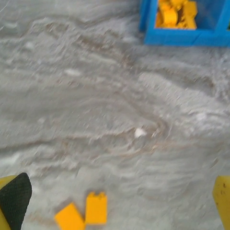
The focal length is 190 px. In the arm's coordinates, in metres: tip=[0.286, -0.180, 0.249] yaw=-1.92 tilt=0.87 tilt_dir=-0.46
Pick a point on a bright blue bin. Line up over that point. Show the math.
Bright blue bin: pixel (191, 37)
Spot straight below the gripper: (102, 194)
Gap right in the picture ≈ 0.171 m
Gap up in the picture ≈ 0.299 m
Picture right, in the arm's axes = (cos(yaw), sin(yaw)) = (cos(-1.92), sin(-1.92)) = (-0.342, -0.940)
Picture up, in the arm's axes = (-sin(yaw), cos(yaw)) = (0.940, -0.342)
Move = gap right · picture right + gap up · picture up = 0.171 · (-0.342, -0.940) + 0.299 · (0.940, -0.342) = (0.223, -0.263) m
Goal = tip + move = (0.286, -0.180) + (0.223, -0.263) = (0.509, -0.443) m
Length of the move = √(0.223² + (-0.263)²) = 0.345 m
Already lined up (within 0.02 m)? 0.345 ≥ 0.02, so no
